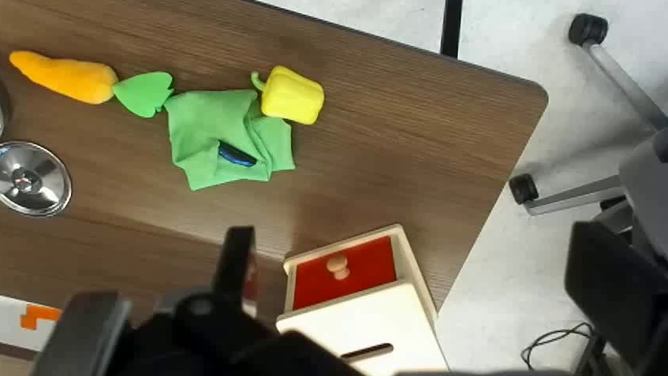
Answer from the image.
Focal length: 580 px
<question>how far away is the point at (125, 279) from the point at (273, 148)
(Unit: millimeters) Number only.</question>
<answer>277</answer>
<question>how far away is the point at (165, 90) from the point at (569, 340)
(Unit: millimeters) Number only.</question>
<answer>1502</answer>
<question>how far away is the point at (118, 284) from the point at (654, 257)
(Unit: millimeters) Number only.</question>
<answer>784</answer>
